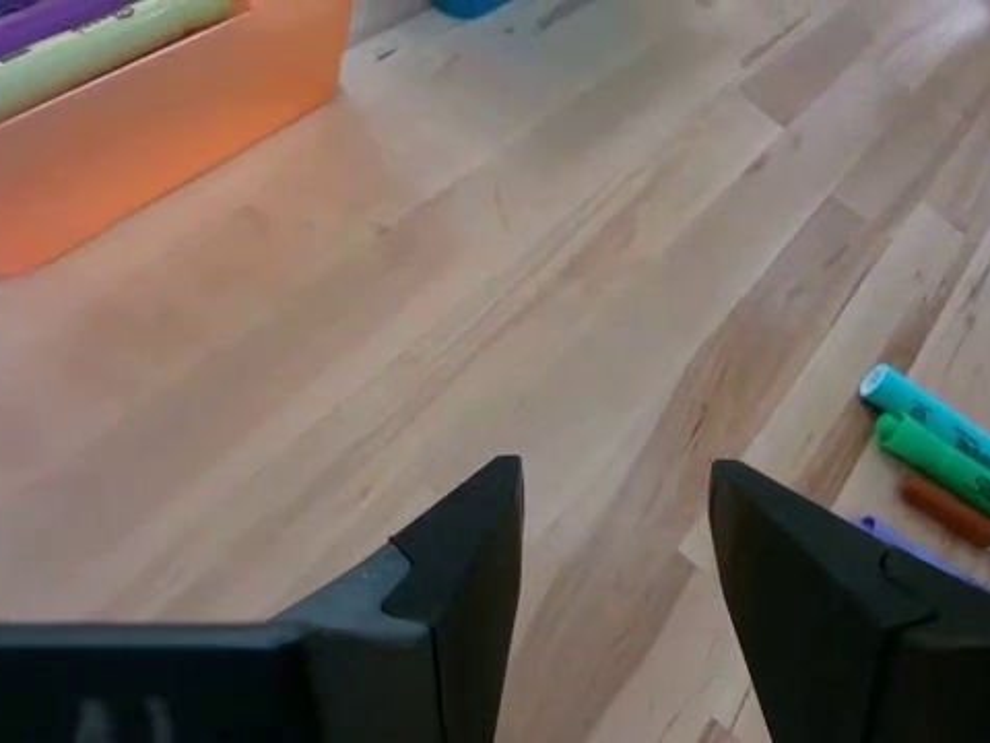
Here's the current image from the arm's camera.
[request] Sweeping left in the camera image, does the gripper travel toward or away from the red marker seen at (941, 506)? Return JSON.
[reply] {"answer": "away from"}
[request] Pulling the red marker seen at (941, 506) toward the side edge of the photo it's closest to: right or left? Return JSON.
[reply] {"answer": "right"}
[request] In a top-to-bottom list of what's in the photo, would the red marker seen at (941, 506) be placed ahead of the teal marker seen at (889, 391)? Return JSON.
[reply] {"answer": "no"}
